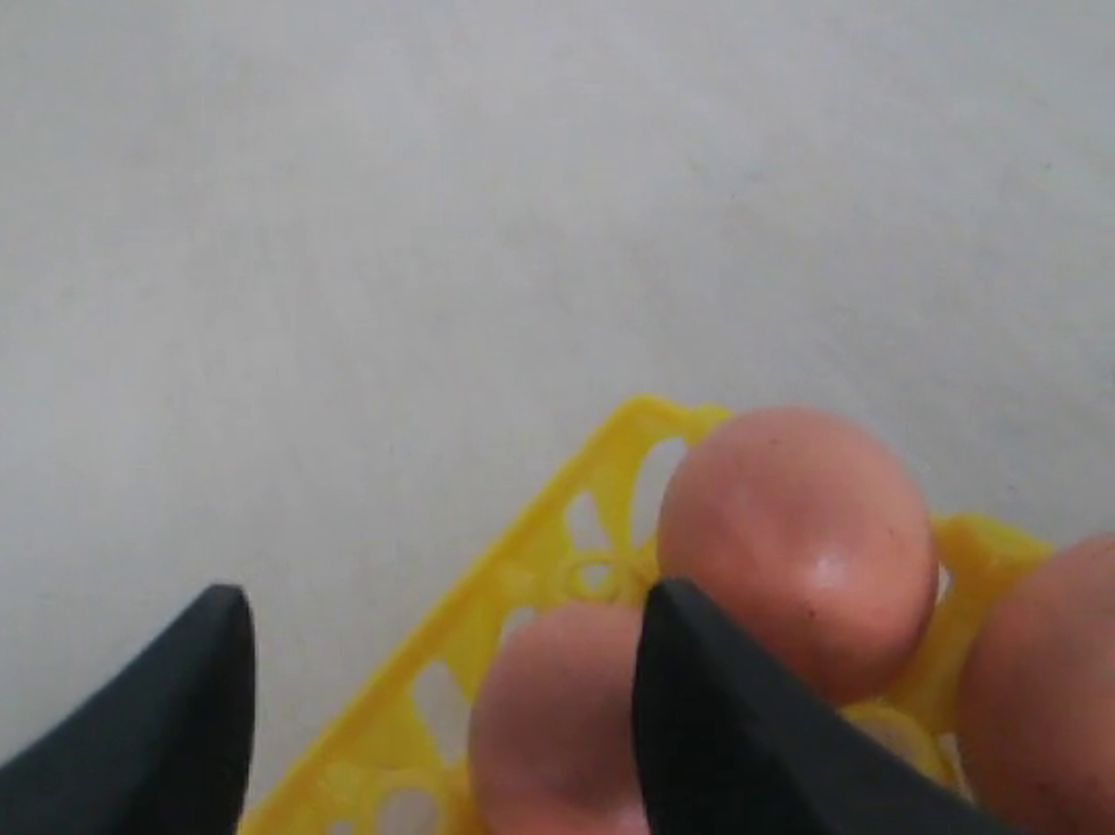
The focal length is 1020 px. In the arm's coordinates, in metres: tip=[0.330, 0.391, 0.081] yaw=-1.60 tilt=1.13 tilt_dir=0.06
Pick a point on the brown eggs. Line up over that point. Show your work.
Brown eggs: at (560, 759)
Where the gripper would land: (468, 781)
Gap right in the image ≈ 0.012 m
Gap up in the image ≈ 0.000 m
Image right, in the arm's axes = (cos(yaw), sin(yaw)) = (cos(-1.60), sin(-1.60)) = (-0.029, -1.000)
Image up, in the arm's axes = (-sin(yaw), cos(yaw)) = (1.000, -0.029)
Move = gap right × image right + gap up × image up = 0.012 × (-0.029, -1.000) + 0.000 × (1.000, -0.029) = (0.000, -0.012) m
Target = tip + move = (0.330, 0.391) + (0.000, -0.012) = (0.330, 0.379) m
Distance to move = √(0.000² + (-0.012)²) = 0.012 m
Lined up already (within 0.02 m)? 0.012 < 0.02, so yes
